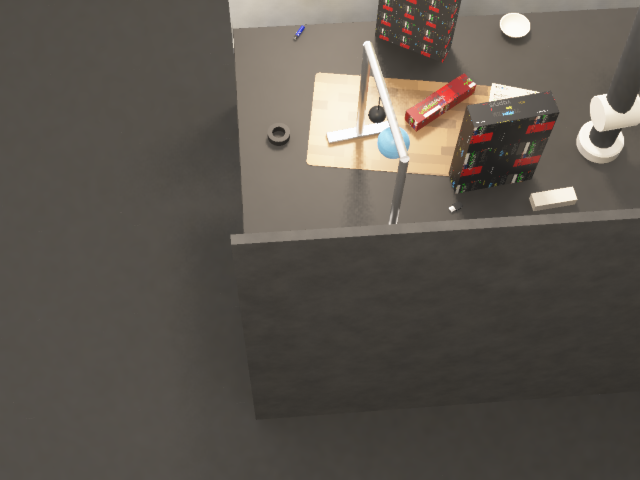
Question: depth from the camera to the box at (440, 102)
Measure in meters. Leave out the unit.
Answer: 2.40

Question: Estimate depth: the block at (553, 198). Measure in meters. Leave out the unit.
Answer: 2.30

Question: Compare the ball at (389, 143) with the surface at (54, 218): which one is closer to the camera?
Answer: ball at (389, 143)

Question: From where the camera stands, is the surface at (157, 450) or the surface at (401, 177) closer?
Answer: surface at (401, 177)

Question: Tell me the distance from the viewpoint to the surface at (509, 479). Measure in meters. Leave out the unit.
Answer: 2.65

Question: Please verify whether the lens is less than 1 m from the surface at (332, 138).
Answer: No

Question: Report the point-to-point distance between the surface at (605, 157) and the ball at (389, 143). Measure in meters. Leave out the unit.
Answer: 0.64

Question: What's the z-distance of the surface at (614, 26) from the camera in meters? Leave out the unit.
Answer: 2.56

